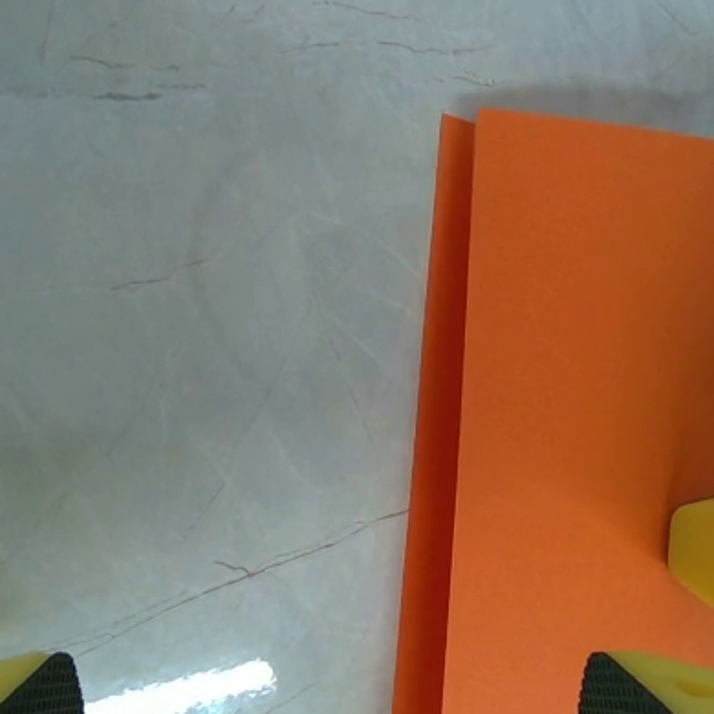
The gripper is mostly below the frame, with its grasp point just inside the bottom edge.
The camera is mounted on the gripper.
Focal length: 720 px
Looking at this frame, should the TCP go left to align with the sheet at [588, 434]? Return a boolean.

false

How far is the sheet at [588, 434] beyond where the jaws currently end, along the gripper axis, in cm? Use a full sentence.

The approach depth from the fingertips to the sheet at [588, 434] is about 6.6 cm.

